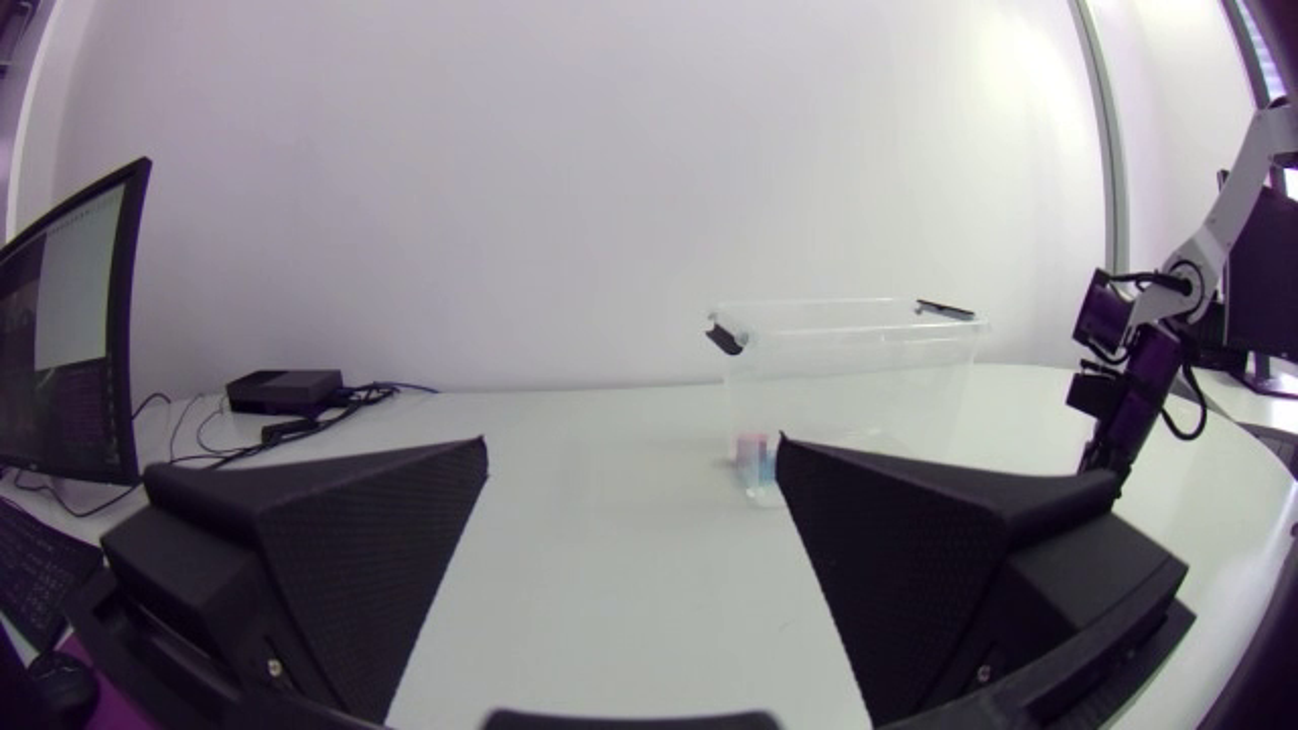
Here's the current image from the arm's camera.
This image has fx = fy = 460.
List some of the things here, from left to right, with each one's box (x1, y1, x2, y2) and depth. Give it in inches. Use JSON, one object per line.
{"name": "clear plastic bin", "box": [708, 298, 988, 507], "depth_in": 15.0}
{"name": "small pink and blue object", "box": [736, 434, 775, 489], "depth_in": 16.1}

